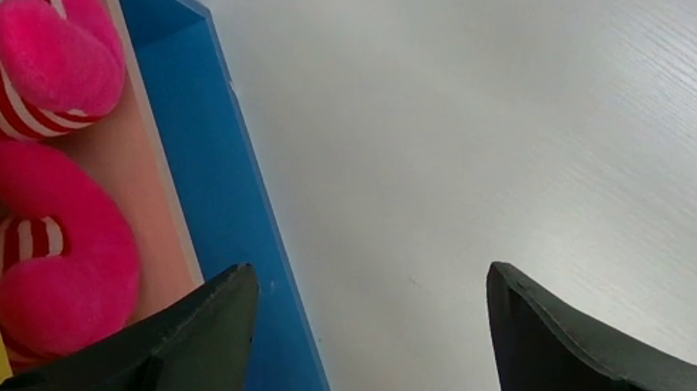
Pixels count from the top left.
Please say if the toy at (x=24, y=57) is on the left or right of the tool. Left.
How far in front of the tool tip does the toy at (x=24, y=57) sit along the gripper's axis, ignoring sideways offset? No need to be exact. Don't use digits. Ten centimetres.
